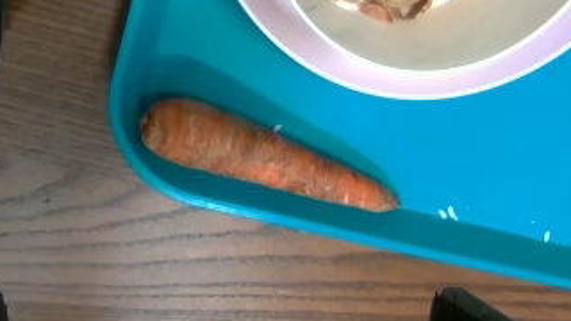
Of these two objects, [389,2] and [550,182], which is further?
[550,182]

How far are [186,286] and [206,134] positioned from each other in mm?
97

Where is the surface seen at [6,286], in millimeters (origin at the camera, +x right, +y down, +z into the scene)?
(-133, 60, 269)

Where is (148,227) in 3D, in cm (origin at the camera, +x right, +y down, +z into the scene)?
(-6.4, 3.1, 27.1)

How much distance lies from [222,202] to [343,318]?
107 mm

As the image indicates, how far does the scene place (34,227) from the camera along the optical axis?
0.849 ft

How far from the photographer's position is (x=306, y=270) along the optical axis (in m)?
0.299

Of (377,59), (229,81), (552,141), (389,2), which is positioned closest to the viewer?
(377,59)

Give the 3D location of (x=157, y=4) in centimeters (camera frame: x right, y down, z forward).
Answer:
(-5.0, -6.1, 22.1)

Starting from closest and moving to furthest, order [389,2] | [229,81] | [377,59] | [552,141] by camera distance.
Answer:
[377,59]
[389,2]
[229,81]
[552,141]

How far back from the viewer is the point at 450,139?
0.920 ft

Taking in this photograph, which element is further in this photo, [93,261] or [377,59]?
[93,261]

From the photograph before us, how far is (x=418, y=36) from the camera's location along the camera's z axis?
225 millimetres

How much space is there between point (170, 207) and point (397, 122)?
0.111 m

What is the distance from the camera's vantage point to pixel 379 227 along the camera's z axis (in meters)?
0.282

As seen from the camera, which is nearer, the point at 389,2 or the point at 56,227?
the point at 389,2

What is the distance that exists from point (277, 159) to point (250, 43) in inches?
1.96

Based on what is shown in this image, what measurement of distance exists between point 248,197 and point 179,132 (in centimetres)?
5.1

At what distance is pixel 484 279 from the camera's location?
1.065 ft

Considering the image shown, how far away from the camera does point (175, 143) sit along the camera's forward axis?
0.224 m

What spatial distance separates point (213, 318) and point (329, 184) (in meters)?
0.100

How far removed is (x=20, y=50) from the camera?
0.733 ft

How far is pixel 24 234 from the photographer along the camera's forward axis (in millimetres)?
259
